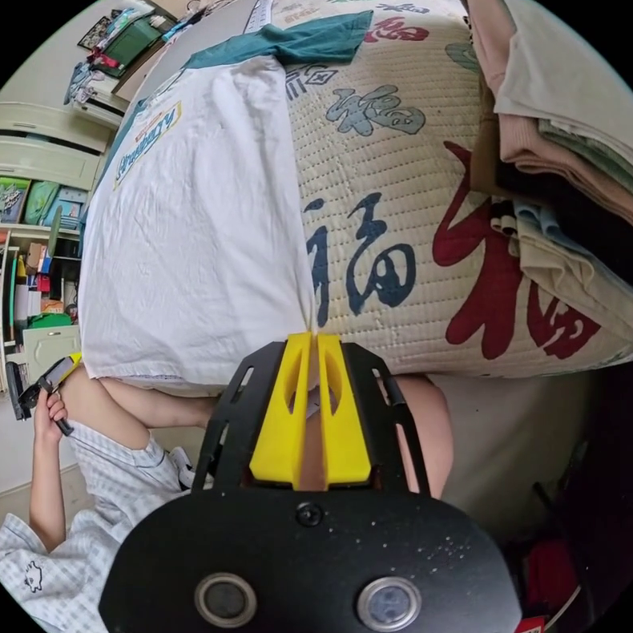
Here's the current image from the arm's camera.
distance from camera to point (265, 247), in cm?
21.5 centimetres.
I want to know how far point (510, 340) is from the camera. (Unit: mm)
165 millimetres.
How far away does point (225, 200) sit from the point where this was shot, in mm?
227 millimetres.
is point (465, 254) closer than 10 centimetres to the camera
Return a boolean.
False
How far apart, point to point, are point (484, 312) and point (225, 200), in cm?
28.0 centimetres.
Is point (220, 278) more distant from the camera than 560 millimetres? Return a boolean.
False
